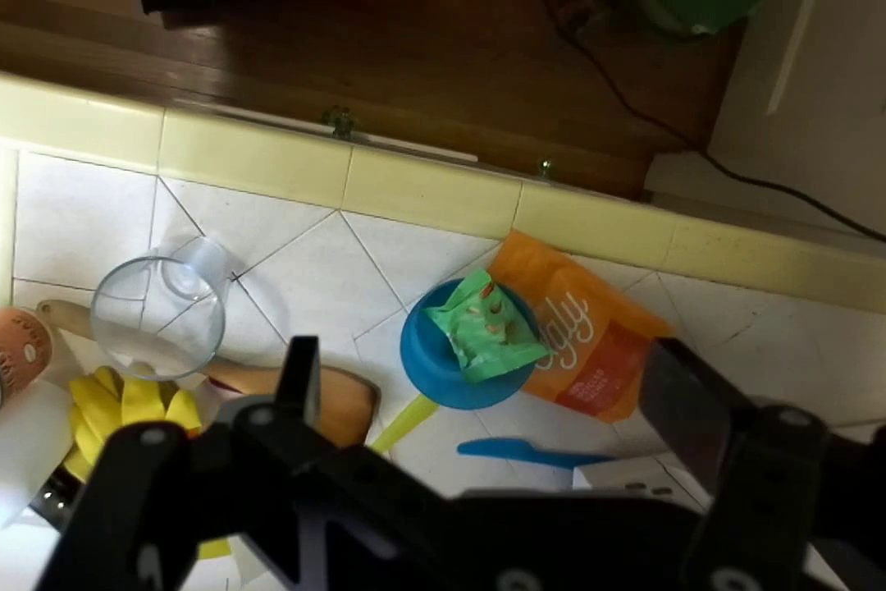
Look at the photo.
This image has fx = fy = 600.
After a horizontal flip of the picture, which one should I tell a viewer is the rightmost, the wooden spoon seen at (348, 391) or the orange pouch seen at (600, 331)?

the wooden spoon

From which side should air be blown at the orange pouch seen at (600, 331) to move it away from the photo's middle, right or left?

left

